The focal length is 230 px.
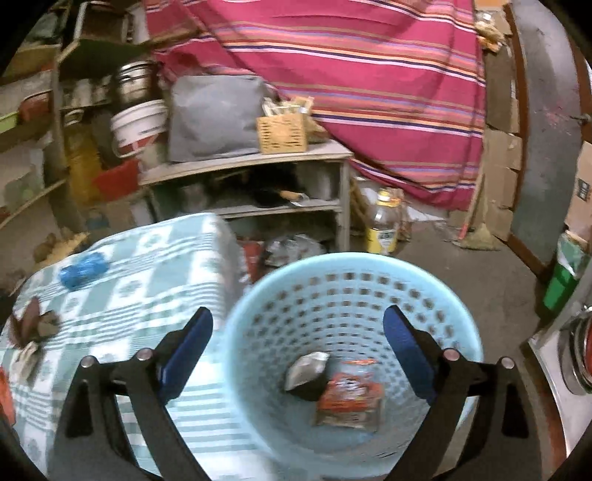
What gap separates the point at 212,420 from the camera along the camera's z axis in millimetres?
134

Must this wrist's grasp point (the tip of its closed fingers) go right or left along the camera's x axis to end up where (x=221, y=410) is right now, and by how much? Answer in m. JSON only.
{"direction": "left", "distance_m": 0.064}

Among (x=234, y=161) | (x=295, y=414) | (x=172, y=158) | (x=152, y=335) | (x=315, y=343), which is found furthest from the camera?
(x=172, y=158)

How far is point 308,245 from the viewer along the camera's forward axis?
3.122 ft

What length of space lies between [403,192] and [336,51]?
83.5 cm

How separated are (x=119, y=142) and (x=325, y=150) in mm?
956

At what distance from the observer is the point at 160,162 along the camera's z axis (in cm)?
89.9

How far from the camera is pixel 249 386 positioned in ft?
0.581

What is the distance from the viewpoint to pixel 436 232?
1257 millimetres

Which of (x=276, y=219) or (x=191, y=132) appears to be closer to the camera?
(x=191, y=132)

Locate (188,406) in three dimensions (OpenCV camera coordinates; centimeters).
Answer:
(-9.3, 14.2, 14.3)

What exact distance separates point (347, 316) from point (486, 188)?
1383 mm

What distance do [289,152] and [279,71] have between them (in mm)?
476

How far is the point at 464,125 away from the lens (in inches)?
35.16

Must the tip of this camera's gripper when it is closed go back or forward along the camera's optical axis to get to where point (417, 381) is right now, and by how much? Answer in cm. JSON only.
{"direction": "back", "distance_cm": 6.2}

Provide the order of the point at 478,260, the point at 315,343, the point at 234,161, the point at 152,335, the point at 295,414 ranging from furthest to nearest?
1. the point at 478,260
2. the point at 234,161
3. the point at 315,343
4. the point at 295,414
5. the point at 152,335

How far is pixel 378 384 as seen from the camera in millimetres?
291

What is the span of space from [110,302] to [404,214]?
1.312 m

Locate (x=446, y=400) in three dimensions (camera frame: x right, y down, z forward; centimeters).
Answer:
(4.4, 4.6, 4.4)

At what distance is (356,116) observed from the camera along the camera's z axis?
0.909m

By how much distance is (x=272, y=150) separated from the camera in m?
0.712

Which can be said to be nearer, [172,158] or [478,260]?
[172,158]

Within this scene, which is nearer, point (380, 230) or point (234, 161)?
point (234, 161)

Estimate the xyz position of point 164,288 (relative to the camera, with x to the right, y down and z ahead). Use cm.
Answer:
(-19.2, 6.6, 28.7)

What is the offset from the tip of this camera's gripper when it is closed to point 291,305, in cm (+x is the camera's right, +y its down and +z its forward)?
(-0.8, 4.5, 15.9)

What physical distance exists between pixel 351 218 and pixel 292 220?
0.306m

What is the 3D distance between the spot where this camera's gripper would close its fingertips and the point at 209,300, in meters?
0.174
